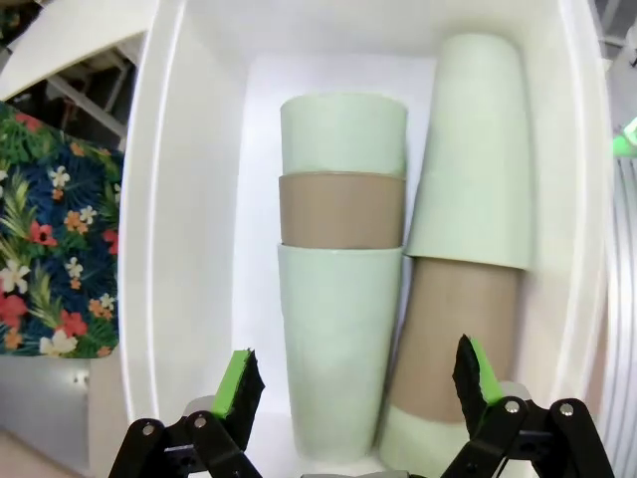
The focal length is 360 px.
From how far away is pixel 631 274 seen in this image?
0.324 meters

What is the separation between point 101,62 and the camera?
2040mm

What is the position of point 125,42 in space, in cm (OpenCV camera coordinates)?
(-49.4, -51.6, 72.0)

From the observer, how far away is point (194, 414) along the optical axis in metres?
0.097

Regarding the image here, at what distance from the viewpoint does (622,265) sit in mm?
332

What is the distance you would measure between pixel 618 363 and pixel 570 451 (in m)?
0.402

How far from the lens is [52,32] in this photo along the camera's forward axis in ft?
2.577

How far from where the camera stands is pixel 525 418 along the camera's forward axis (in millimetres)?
83

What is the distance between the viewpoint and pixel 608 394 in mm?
309

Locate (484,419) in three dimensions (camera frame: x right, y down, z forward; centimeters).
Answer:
(4.8, 5.1, 9.0)

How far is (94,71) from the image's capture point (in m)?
2.126

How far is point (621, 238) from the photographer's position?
0.336 meters

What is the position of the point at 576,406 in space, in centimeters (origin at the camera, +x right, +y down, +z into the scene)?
(7.2, 4.5, 7.6)

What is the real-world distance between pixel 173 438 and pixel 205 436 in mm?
13
